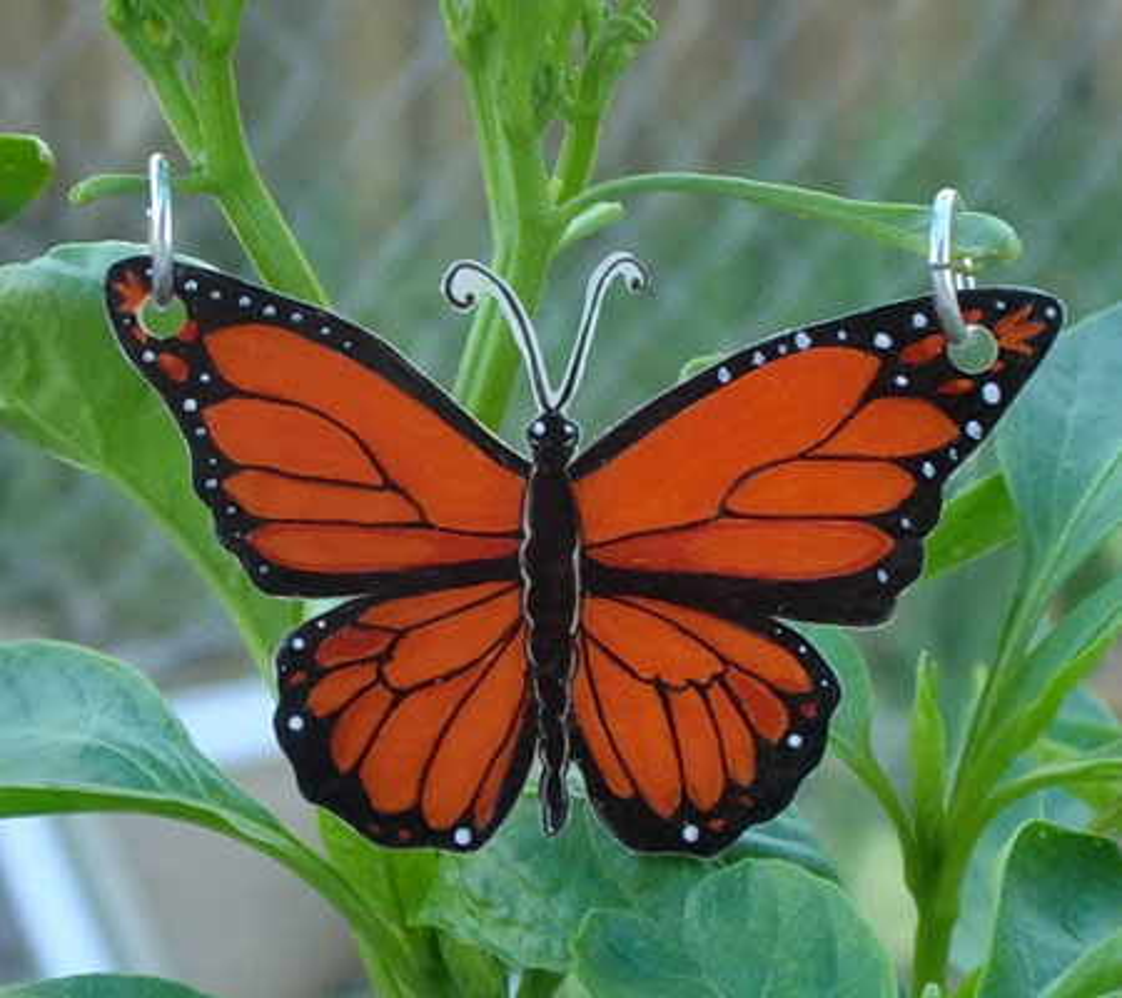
Identify whichever of the surface at <1098, 500> and the silver jump ring at <946, 268> lies farther from the camera. Answer: The surface at <1098, 500>
The butterfly pendant — depth in centimeters? Answer: 21.3 cm
I want to know how far the silver jump ring at <946, 268> is from the butterfly pendant at <569, 547>. I need it in centimeters. Answer: 2.9 cm
how far the surface at <789, 490> from the surface at <1098, 500>
I need it in centimeters. Answer: 5.0 cm
How far into the scene is the surface at <150, 16>, counting from the camera in centimeters? Answer: 22.5 cm
How far off is the surface at <789, 490> from whoever took this picture in centimeters? Answer: 21.4 cm
